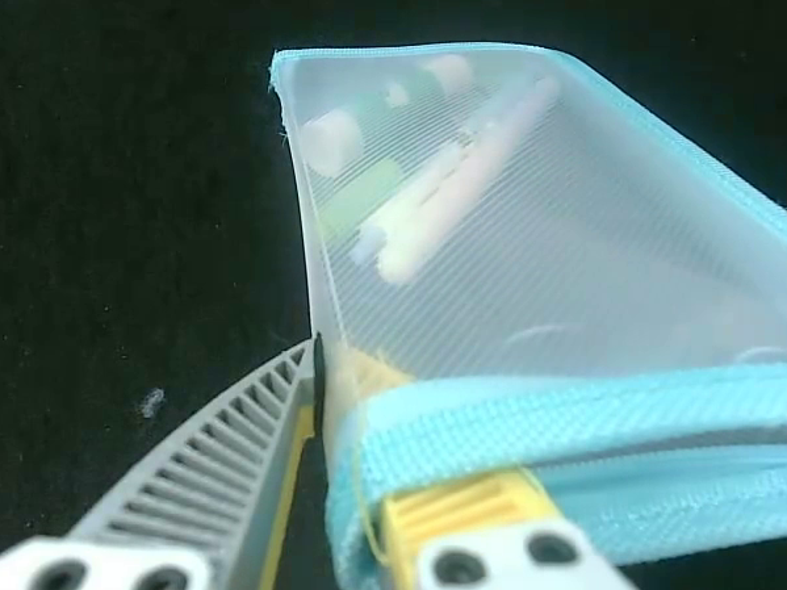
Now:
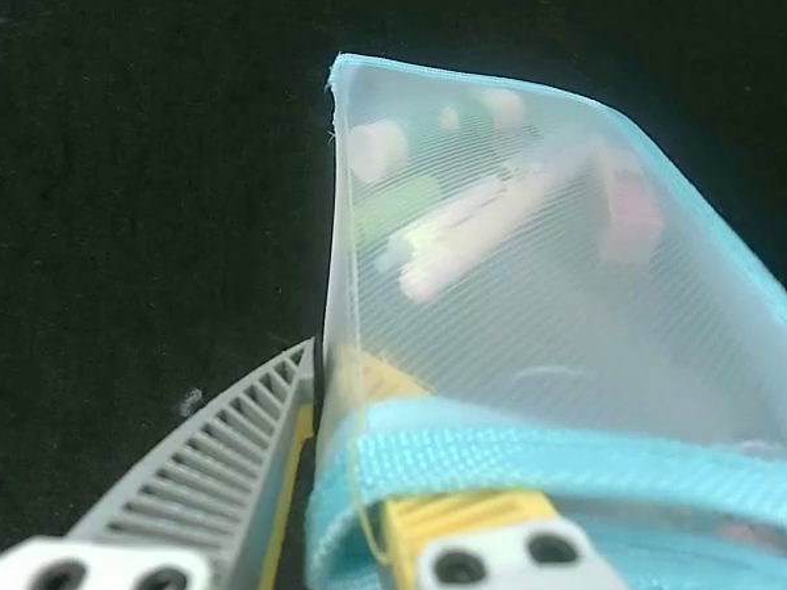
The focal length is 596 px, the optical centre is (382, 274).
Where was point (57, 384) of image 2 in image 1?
[17, 396]
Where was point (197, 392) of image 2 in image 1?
[159, 392]
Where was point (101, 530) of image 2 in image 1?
on the gripper
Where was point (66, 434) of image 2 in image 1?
[31, 445]
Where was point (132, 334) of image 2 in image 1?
[88, 340]
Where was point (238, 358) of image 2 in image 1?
[197, 355]
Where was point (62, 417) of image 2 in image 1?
[25, 429]
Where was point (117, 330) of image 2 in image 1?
[73, 338]
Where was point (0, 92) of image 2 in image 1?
out of view
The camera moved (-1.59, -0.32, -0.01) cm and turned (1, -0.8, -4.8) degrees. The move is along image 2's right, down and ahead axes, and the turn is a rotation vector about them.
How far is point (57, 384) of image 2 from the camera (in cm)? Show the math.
Match in image 1: (17, 396)
Lens distortion: small
With the camera's turn undone = (17, 396) rotated by (-1, 0.8, 4.8) degrees = (18, 375)
Shift in x = 18 - 57 = -39 px
Pixels from centre = 18 - 382 = -364 px
Depth = (focal length * move right - pixels from centre * move ahead) / shift = (596 * (-1.59) - (-364) * (-0.01)) / (-39) = (-947.64 - 3.64) / (-39) = -951.28 / (-39) = 24.4 cm
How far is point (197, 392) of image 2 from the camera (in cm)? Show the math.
Match in image 1: (159, 392)
Lens distortion: small
With the camera's turn undone = (159, 392) rotated by (-1, 0.8, 4.8) degrees = (158, 383)
Shift in x = 158 - 197 = -39 px
Pixels from centre = 158 - 382 = -224 px
Depth = (focal length * move right - pixels from centre * move ahead) / shift = (596 * (-1.59) - (-224) * (-0.01)) / (-39) = (-947.64 - 2.24) / (-39) = -949.88 / (-39) = 24.4 cm
